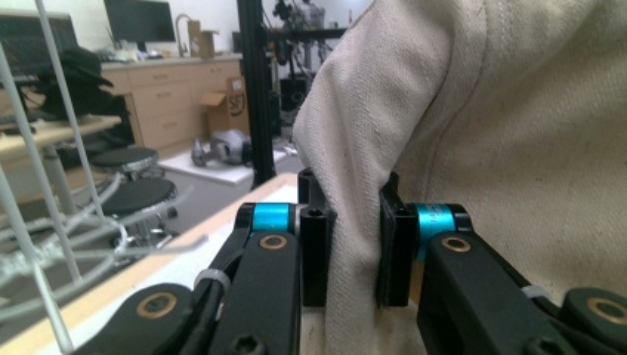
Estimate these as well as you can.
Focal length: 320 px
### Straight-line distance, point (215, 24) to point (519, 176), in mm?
approximately 3911 millimetres

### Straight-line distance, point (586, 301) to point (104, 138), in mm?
approximately 3084 millimetres

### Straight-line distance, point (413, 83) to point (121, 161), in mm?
approximately 1801 millimetres

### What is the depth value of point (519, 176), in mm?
approximately 135 millimetres

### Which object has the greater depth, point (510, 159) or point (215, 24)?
point (215, 24)

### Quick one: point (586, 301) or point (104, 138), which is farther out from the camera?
point (104, 138)

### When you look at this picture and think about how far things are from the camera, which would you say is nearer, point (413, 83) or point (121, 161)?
point (413, 83)

